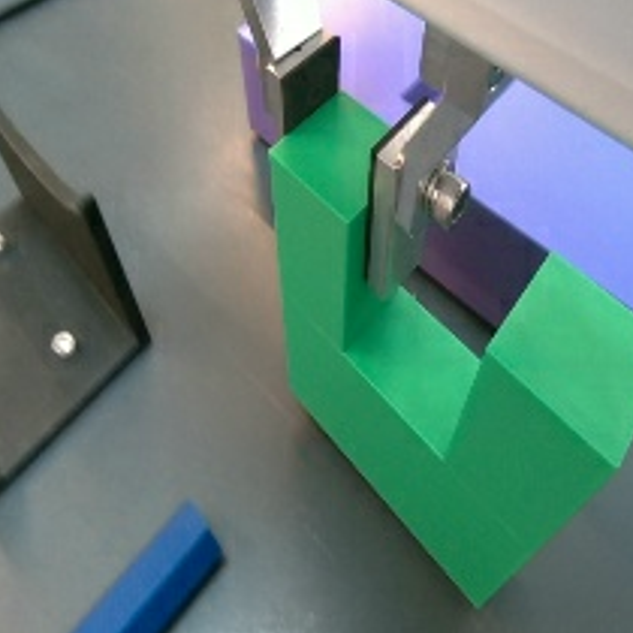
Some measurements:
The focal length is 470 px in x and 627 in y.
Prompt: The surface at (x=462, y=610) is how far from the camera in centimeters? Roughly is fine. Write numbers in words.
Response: eighteen centimetres

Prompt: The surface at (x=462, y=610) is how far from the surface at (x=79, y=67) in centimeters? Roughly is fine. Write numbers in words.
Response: thirty-seven centimetres

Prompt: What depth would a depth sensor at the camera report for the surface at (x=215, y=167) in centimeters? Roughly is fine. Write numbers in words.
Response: thirty centimetres

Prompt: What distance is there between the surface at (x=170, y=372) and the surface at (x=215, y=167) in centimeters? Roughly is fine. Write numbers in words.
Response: eleven centimetres

